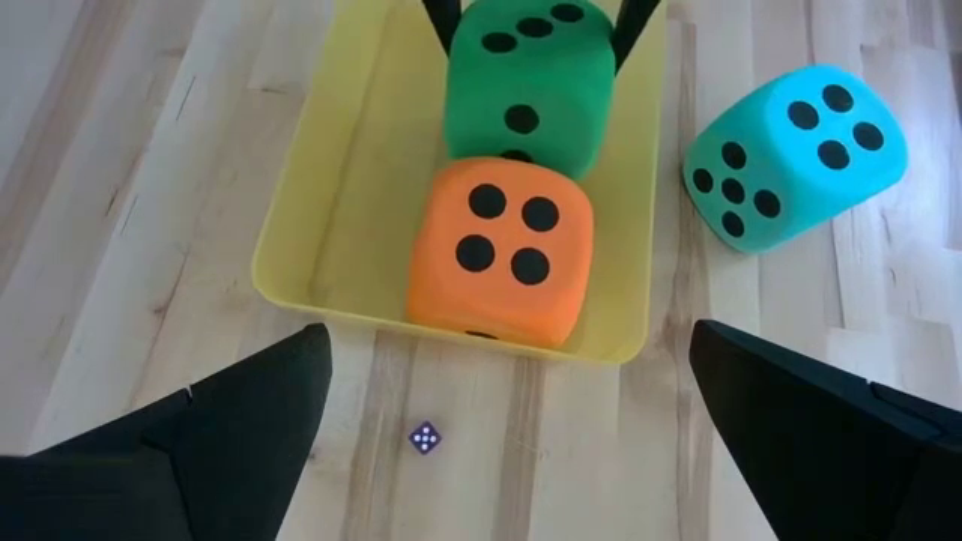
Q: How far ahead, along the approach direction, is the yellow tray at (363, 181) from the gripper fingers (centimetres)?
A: 21.6 cm forward.
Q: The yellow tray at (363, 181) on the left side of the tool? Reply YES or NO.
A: YES
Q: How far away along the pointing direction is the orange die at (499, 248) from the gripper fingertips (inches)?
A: Approx. 4.5 in.
